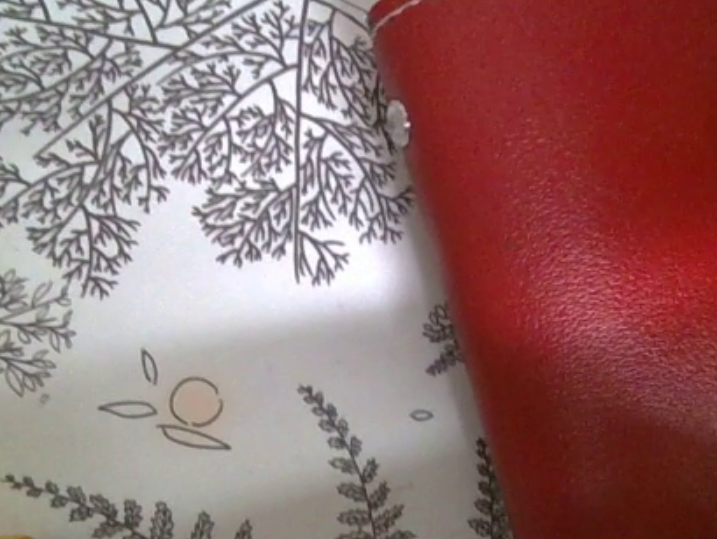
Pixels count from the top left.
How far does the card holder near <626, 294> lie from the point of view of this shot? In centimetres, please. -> 9.0 centimetres
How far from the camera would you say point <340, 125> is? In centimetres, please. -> 10.7 centimetres
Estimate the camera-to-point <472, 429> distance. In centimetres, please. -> 10.4 centimetres
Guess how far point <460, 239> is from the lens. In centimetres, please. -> 9.2 centimetres
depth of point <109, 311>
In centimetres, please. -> 10.0 centimetres
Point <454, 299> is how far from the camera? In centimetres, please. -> 9.6 centimetres
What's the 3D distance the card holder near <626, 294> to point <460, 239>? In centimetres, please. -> 2.3 centimetres
